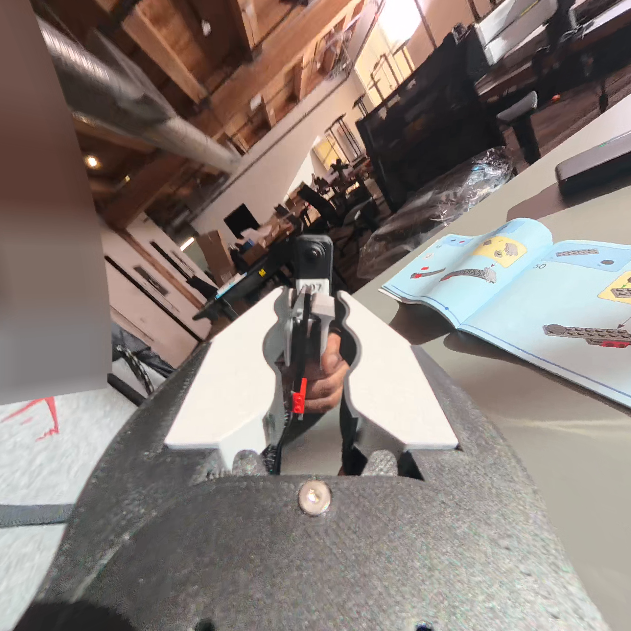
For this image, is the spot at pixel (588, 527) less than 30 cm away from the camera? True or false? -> true
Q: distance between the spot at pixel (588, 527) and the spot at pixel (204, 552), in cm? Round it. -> 18 cm or so.
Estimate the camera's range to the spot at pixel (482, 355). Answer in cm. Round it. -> The depth is 22 cm.
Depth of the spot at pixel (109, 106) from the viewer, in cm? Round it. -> It's about 225 cm away.
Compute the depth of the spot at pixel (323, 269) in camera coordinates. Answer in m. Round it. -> Looks like 0.31 m.
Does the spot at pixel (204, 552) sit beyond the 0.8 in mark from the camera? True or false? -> true
